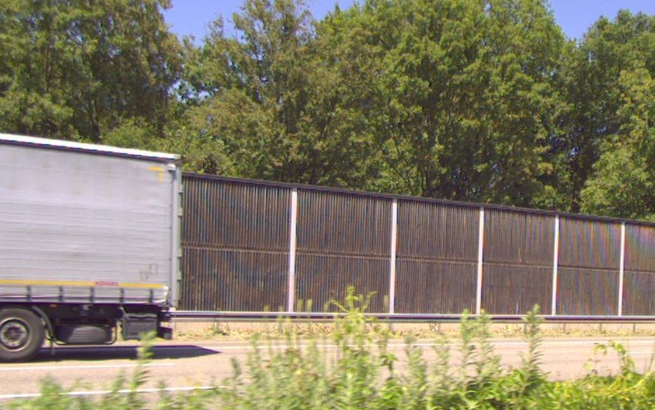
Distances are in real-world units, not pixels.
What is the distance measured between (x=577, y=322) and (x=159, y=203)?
2190 cm

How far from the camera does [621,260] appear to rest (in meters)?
32.8

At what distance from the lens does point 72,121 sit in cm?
4897

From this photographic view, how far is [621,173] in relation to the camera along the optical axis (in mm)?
35868

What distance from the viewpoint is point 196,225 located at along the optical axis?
15.7 m

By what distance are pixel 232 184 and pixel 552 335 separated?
13.6 metres

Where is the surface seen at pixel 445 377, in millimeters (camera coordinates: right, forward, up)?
(710, 4395, -1000)

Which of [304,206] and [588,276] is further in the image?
[588,276]

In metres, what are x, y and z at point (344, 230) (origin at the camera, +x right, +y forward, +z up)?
(0.65, 26.73, -0.88)

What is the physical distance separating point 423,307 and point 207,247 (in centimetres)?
1394

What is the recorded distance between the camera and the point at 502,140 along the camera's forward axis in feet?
108

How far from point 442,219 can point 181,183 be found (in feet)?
48.7

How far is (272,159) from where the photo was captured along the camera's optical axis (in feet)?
86.6

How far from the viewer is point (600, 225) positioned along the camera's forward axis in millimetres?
32299

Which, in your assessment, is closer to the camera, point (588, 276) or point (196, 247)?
point (196, 247)

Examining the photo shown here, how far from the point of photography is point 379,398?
14.6ft

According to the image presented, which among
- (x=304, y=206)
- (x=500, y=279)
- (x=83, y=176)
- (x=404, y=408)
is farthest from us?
(x=500, y=279)

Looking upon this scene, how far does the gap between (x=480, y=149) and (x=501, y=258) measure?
4.59 m

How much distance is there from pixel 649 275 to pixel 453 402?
3248cm

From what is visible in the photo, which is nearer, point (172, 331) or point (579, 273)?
point (172, 331)

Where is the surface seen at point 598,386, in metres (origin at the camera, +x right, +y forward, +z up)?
(1.83, 4.81, -1.17)

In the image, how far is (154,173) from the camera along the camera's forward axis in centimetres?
1546

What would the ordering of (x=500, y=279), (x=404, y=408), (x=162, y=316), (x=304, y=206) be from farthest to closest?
(x=500, y=279)
(x=304, y=206)
(x=162, y=316)
(x=404, y=408)
